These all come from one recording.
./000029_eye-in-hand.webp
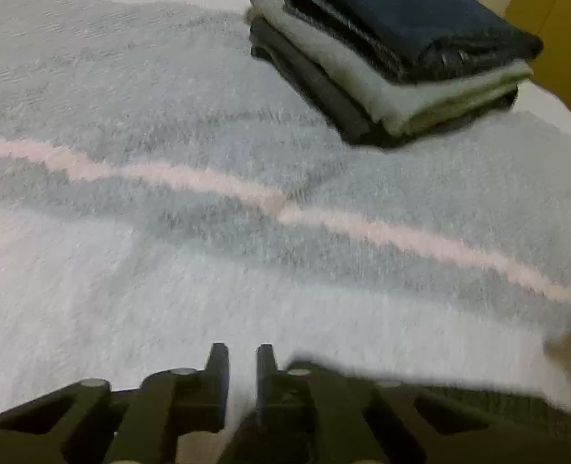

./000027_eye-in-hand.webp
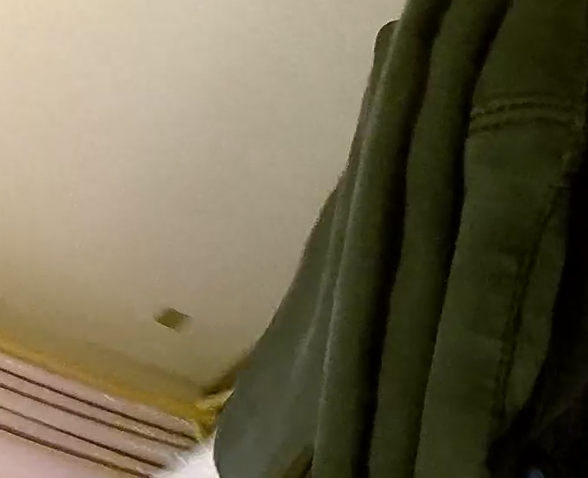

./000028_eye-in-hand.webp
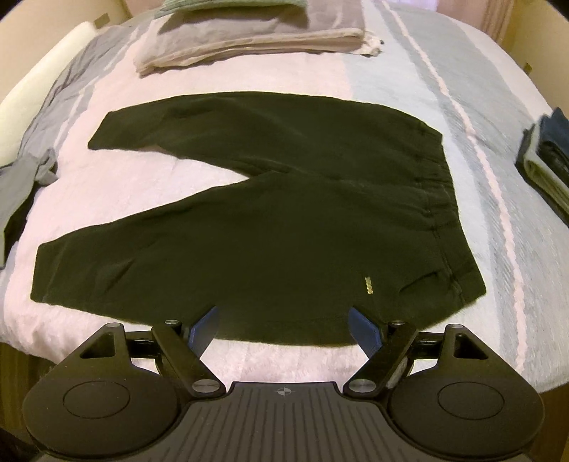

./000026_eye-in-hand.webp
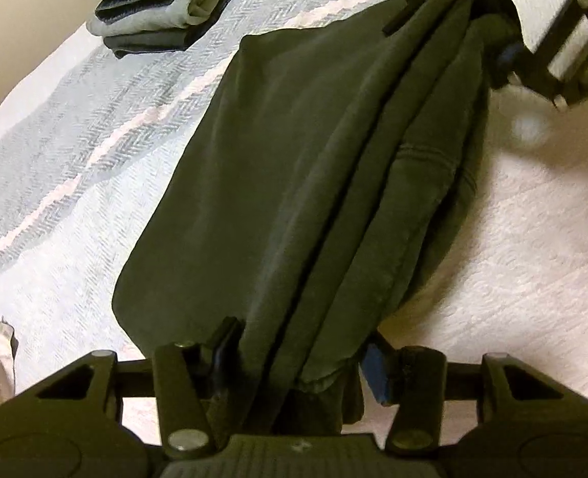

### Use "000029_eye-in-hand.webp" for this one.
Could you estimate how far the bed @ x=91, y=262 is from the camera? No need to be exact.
Roughly 24 cm

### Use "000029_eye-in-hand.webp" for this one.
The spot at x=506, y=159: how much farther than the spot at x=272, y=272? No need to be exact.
Roughly 16 cm

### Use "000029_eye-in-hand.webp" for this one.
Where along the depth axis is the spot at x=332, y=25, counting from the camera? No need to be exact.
Roughly 40 cm

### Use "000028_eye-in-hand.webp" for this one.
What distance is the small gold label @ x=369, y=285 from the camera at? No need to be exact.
Roughly 37 cm

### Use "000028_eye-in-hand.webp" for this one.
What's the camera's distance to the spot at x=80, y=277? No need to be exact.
Roughly 43 cm

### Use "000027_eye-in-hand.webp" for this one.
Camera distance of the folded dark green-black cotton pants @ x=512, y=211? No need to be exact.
Roughly 10 cm

